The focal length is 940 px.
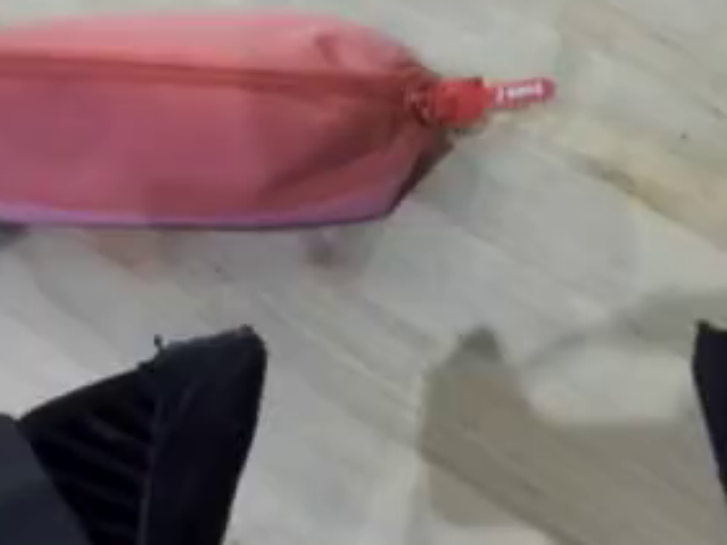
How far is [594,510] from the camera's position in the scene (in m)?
0.369

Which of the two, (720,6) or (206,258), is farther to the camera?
(206,258)

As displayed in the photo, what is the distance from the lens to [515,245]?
0.383 meters

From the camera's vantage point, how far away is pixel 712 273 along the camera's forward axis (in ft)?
1.187

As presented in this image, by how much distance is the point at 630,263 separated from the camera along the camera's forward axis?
37.0cm

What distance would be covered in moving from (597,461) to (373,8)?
211mm

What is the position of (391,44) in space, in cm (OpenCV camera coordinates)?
(1.2, -9.0, 37.4)

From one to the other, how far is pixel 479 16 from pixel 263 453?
206 mm

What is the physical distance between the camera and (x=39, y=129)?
344mm

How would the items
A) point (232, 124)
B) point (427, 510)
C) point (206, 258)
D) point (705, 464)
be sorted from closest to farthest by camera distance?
point (232, 124), point (705, 464), point (427, 510), point (206, 258)

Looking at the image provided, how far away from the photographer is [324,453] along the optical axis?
399 mm

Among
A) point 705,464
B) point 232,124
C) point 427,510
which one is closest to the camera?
point 232,124

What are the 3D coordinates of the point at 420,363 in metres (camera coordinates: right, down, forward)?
(0.024, 0.038, 0.391)

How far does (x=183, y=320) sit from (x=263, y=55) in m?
0.135

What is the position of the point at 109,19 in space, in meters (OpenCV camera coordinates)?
(-0.106, -0.107, 0.413)

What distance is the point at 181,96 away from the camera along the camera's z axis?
0.330 metres

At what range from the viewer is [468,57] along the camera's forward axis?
1.288 feet

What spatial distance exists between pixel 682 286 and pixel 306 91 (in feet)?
0.544

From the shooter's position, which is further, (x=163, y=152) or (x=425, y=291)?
(x=425, y=291)

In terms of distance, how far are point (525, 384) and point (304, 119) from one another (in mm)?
142

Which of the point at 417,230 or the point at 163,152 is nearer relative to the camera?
the point at 163,152

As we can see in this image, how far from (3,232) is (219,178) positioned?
6.02 inches

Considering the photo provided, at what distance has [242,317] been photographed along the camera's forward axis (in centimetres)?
41.2
